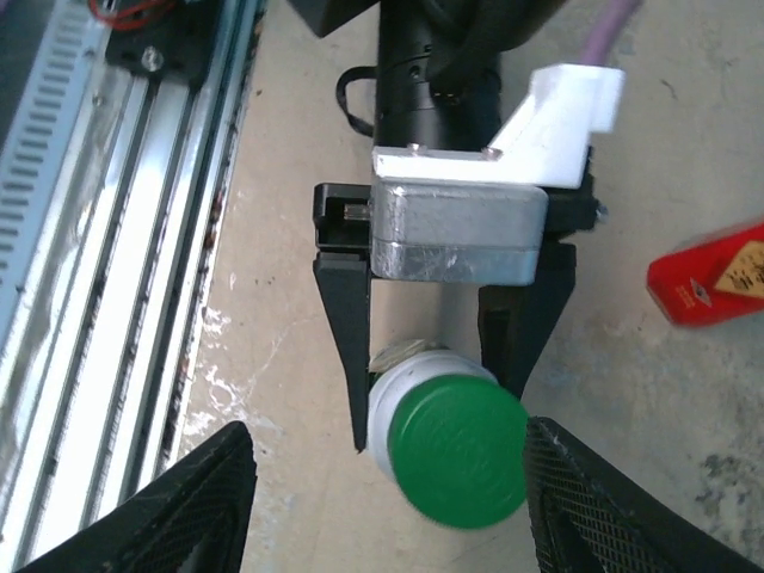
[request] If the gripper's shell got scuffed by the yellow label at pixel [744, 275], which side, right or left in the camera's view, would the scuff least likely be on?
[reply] left
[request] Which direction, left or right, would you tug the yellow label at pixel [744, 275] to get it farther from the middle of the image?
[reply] right
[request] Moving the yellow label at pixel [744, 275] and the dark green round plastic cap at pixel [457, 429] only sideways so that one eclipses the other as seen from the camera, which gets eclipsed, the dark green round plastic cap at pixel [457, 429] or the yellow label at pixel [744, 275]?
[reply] the yellow label
